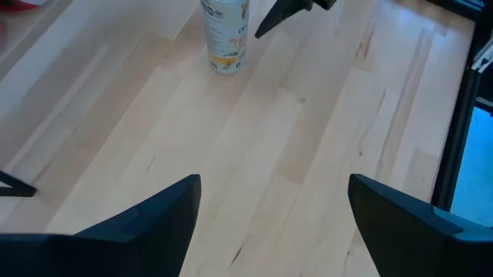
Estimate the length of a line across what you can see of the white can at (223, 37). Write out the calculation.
Actual size ~ 5.3 cm
Edges: (206, 37), (246, 37)
Size in pixels = 246 - 206 = 40 px
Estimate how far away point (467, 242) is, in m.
0.053
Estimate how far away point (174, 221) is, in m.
0.079
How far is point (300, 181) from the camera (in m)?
0.363
